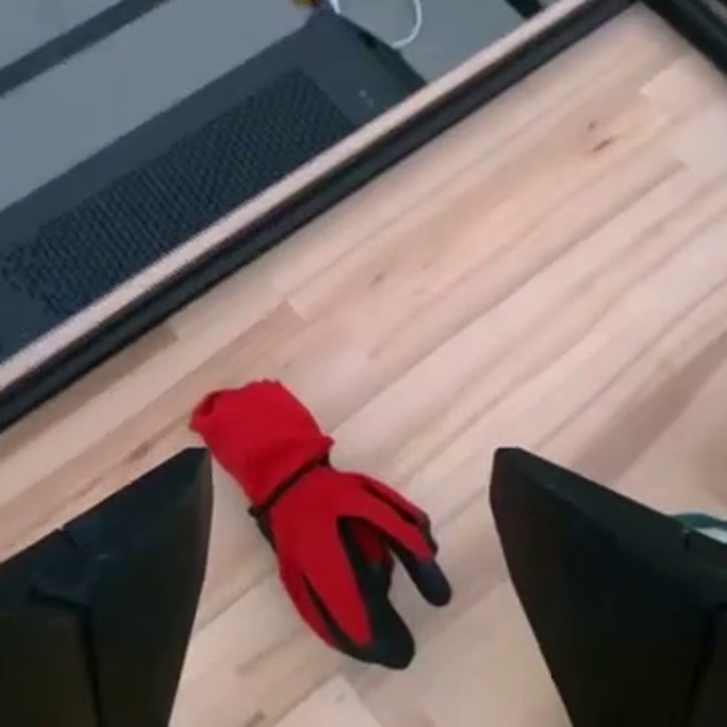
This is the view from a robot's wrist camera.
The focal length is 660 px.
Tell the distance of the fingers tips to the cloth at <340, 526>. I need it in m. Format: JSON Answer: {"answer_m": 0.27}
